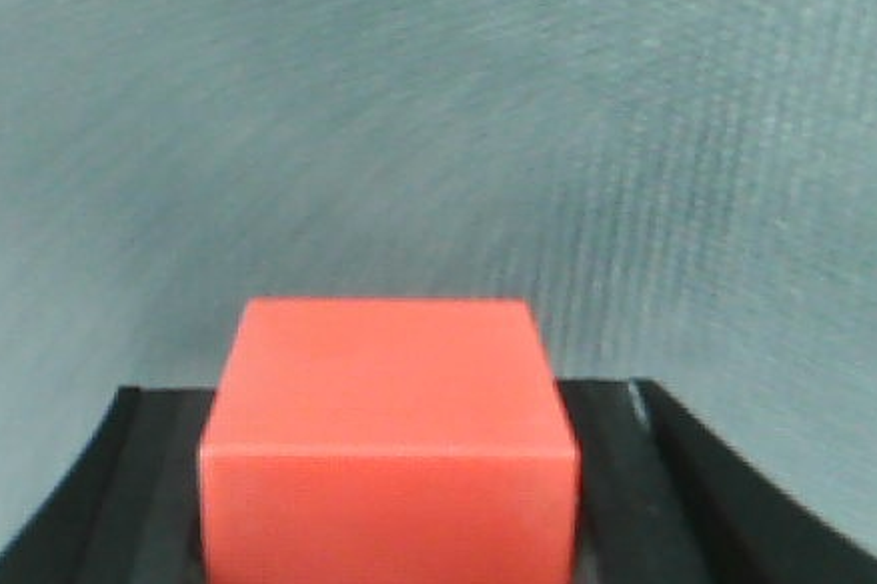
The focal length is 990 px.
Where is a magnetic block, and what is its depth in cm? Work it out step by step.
Location: (389, 455)
Opposite edges: (201, 498), (575, 498)
Apparent size = 575 - 201 = 374 px
Actual size ≈ 3.3 cm
Depth = focal length · actual size / apparent size = 990 · 3.3 / 374 = 8.7 cm
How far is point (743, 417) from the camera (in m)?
0.157
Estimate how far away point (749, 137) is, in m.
0.144
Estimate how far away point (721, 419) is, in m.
0.157
